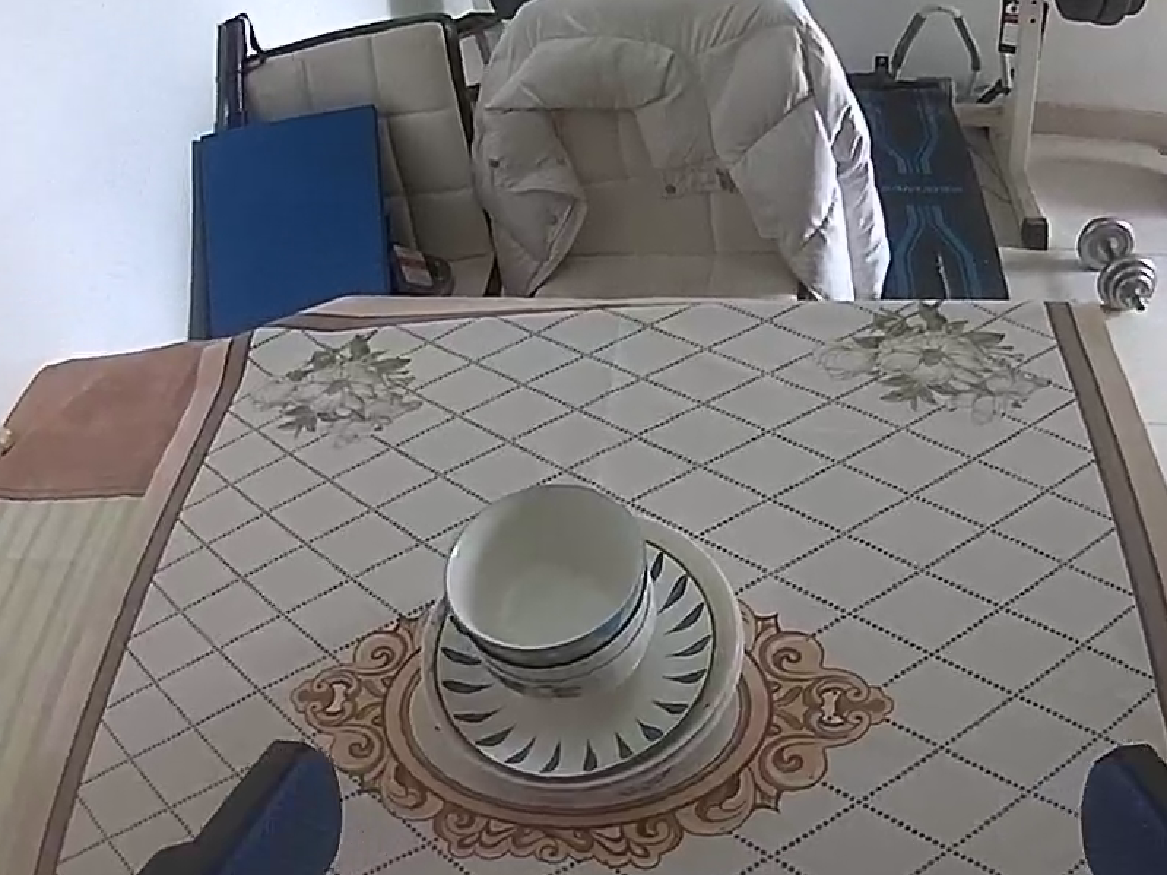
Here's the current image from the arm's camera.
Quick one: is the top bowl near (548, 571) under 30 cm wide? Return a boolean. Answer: True
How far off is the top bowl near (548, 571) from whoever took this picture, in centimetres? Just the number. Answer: 51.4
